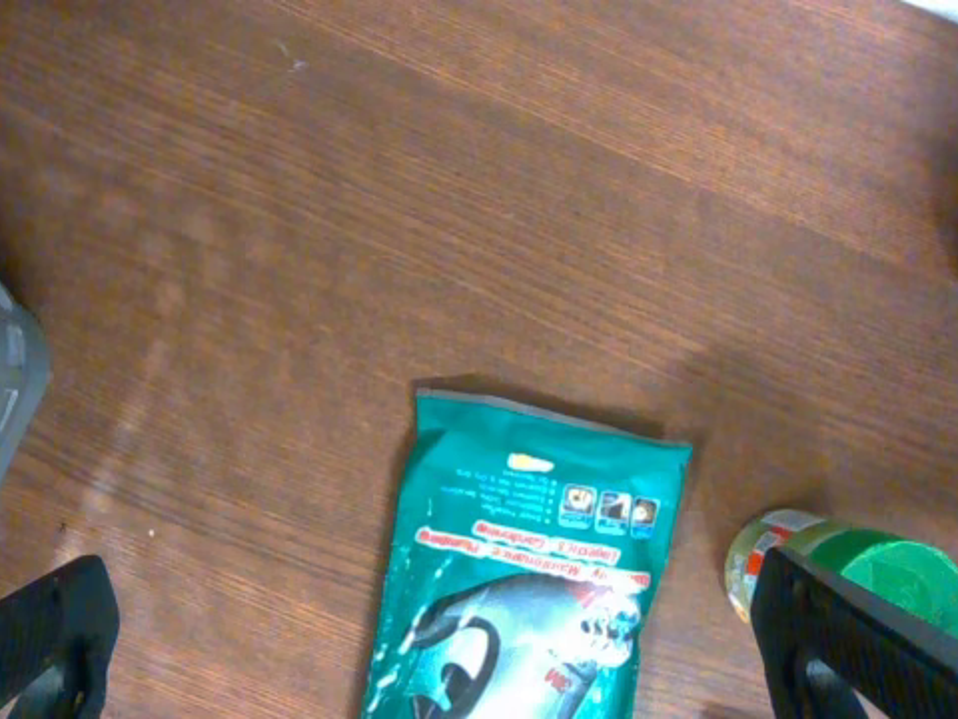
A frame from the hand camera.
For alignment with the green-lidded jar, would you move the gripper left or right?
Right
Could you estimate how far the green packet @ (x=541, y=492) is from the fingertips of the gripper (centimetres)? No need to be exact. Spell it out.
Twenty-two centimetres
What advance is still needed to bring the fingertips level with the green-lidded jar (centimetres)? No need to be exact. Spell it out.
Twelve centimetres
